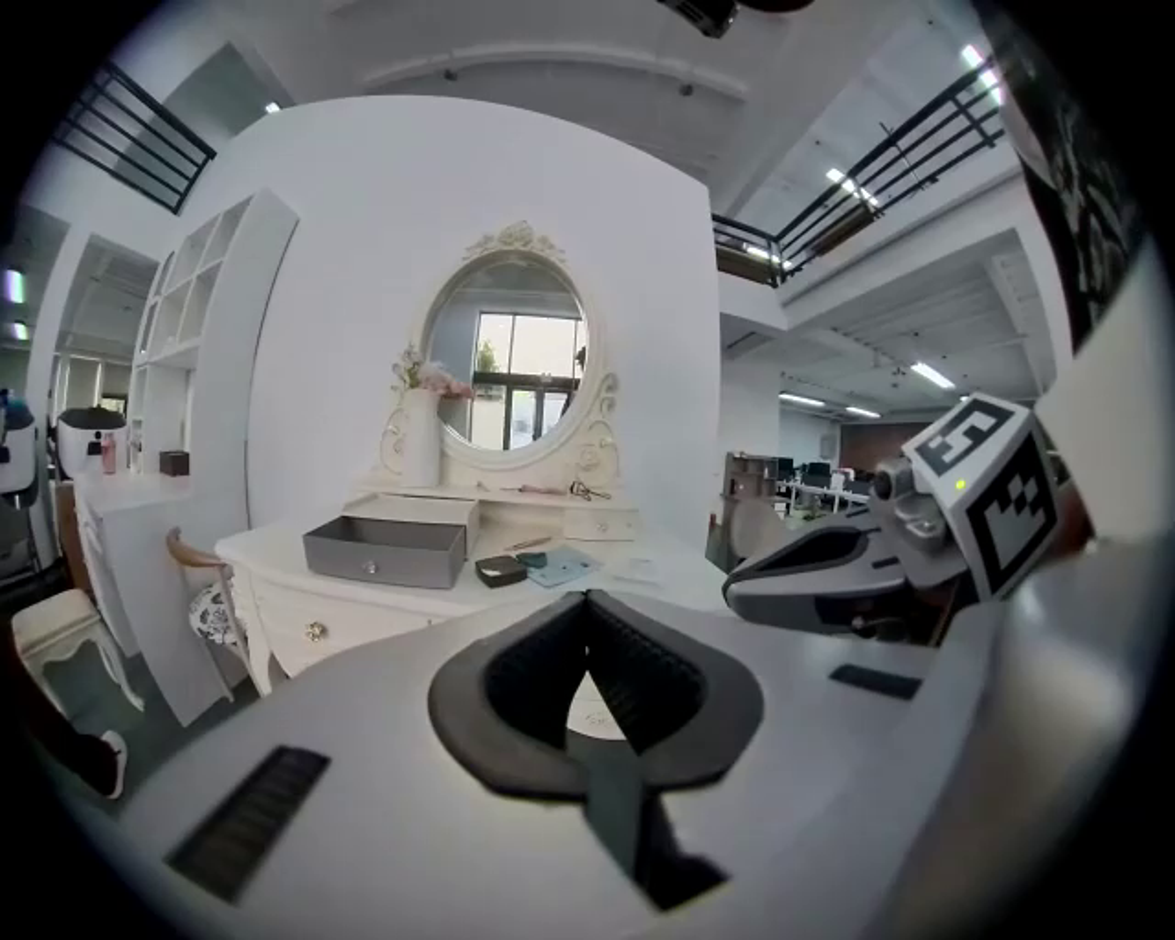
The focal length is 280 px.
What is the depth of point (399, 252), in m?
0.632
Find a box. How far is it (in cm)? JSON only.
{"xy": [360, 549], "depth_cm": 31.1}
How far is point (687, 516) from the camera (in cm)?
78.8
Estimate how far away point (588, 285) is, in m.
0.684
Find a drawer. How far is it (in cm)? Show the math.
Position in the image: (593, 524)
Edges: (564, 523), (637, 523)
Apparent span = 637 - 564 = 73 px
Actual span ≈ 16.9 cm
Distance from the camera = focal length * actual span / apparent span = 280 * 16.9 / 73 = 64.8 cm
